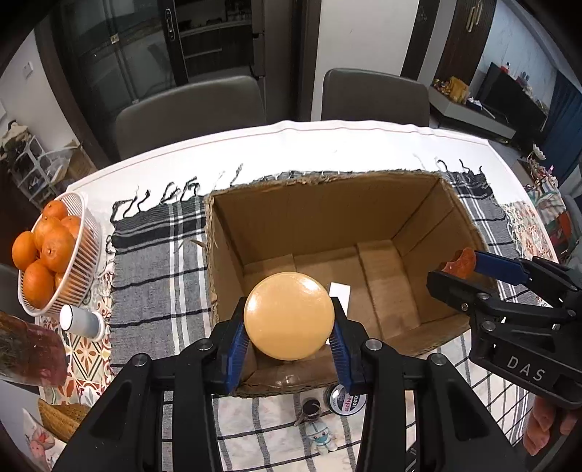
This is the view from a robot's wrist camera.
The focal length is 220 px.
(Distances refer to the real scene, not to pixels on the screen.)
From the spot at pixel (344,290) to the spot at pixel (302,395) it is 14 centimeters.
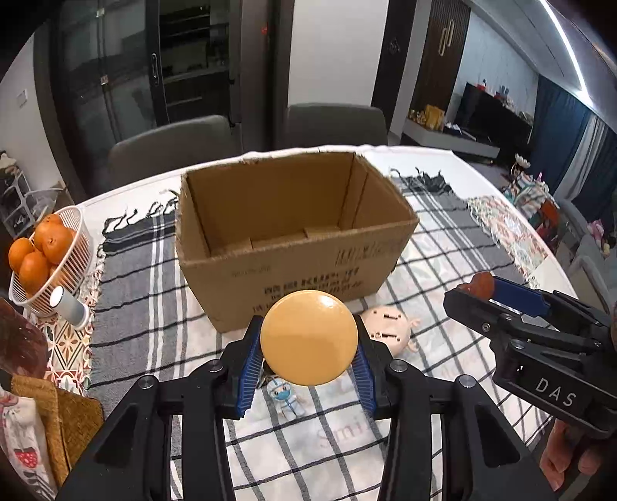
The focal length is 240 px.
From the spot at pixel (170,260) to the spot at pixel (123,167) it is 39 centimeters.
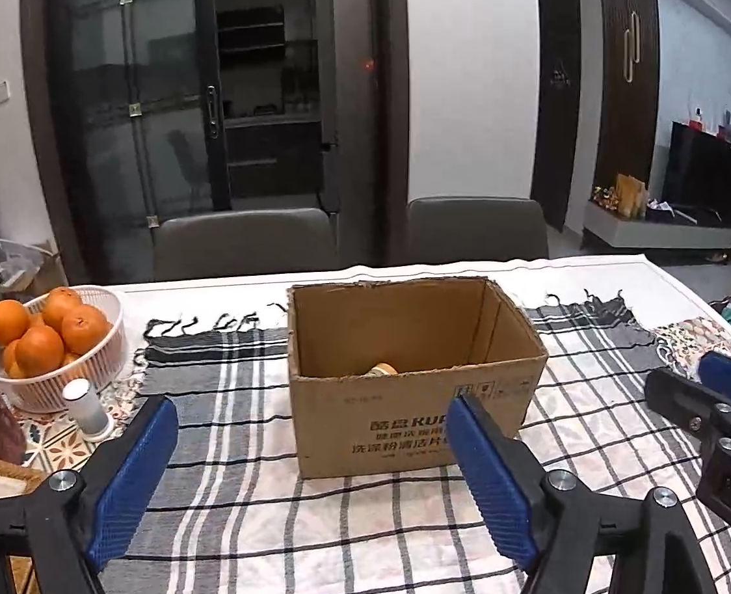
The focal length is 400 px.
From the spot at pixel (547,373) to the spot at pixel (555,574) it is 53 centimeters.
